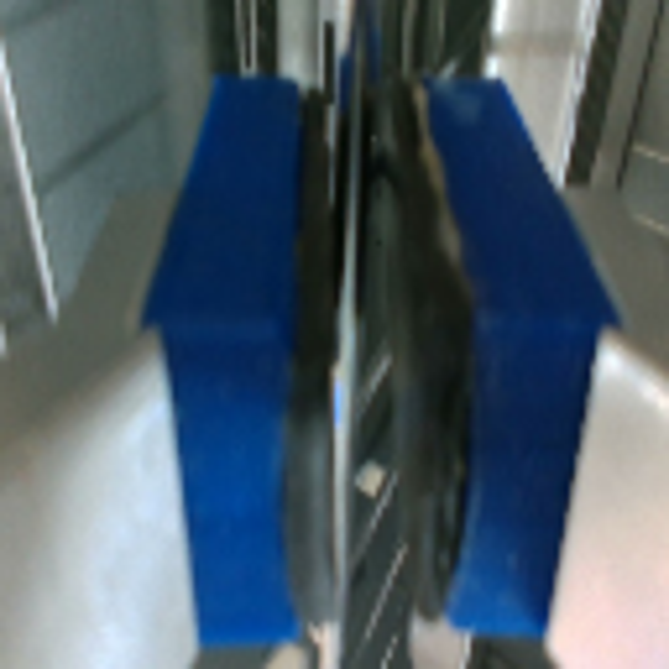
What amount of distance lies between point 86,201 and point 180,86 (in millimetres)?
36

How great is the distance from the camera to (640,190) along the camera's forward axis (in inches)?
11.08

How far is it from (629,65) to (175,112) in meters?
0.182

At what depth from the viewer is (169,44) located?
15.8 centimetres

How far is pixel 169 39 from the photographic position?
6.19 inches

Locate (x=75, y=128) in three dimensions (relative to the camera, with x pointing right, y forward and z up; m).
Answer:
(-0.055, 0.137, 0.032)

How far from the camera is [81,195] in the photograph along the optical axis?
0.142m

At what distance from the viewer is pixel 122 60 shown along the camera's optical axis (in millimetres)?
146

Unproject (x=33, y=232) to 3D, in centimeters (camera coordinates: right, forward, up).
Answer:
(-5.7, 12.3, 1.4)

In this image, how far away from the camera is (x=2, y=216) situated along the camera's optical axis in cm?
11.7

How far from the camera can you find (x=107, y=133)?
0.146 metres

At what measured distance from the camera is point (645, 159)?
11.02 inches

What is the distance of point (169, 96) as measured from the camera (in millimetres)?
162

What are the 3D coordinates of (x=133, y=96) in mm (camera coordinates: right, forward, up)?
(-47, 151, 41)
